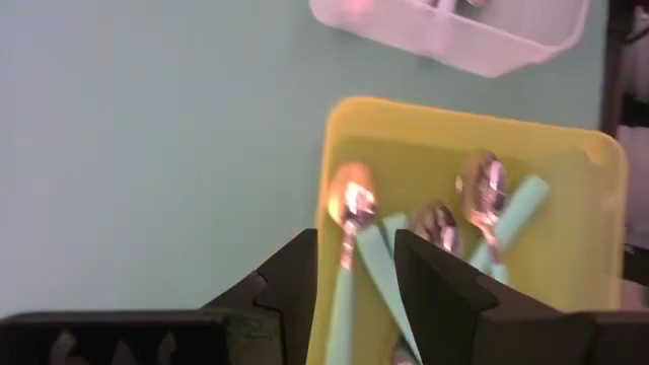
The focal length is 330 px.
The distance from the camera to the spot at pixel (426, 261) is 8.0 centimeters.
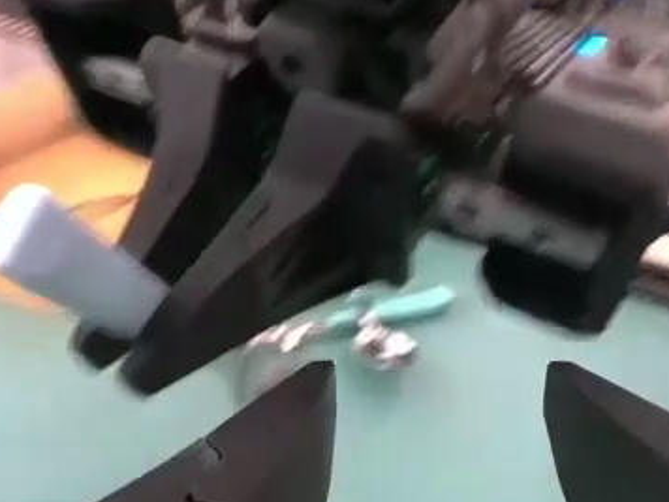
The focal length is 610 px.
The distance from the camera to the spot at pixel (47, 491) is 30.0 centimeters.
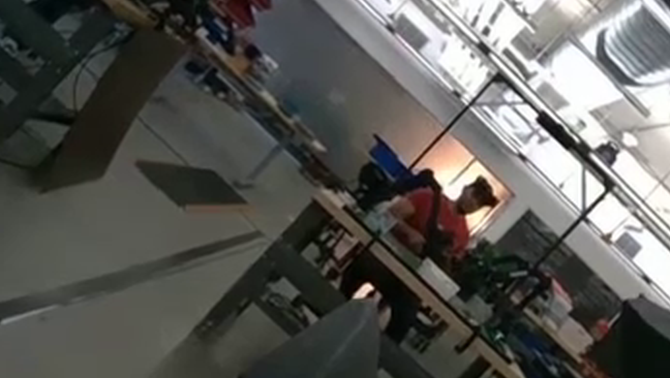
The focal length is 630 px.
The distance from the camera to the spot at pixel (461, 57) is 512.8 centimeters.
